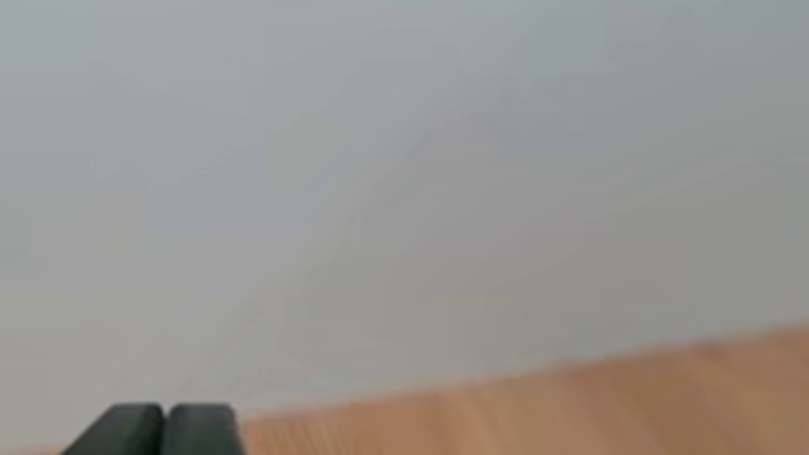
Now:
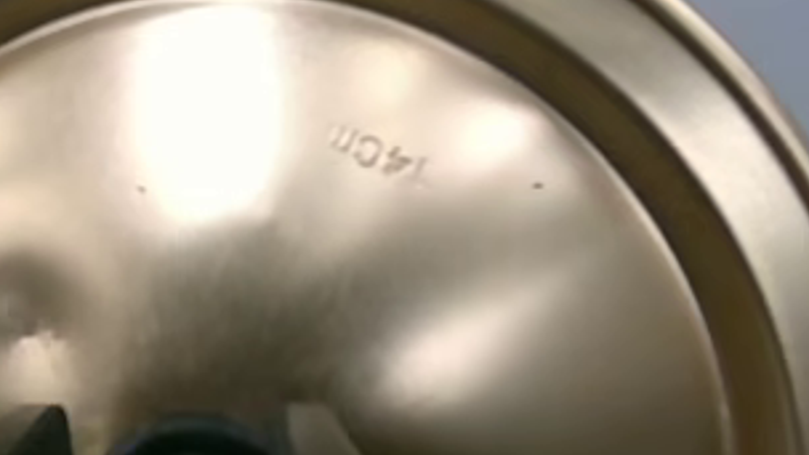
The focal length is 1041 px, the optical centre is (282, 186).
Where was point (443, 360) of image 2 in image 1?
out of view
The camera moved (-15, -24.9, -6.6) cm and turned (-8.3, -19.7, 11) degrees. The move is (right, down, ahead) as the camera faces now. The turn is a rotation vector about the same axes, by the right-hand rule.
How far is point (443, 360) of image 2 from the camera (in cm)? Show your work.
In image 1: out of view, so can't triangulate
Estimated depth ≈ 13.8 cm
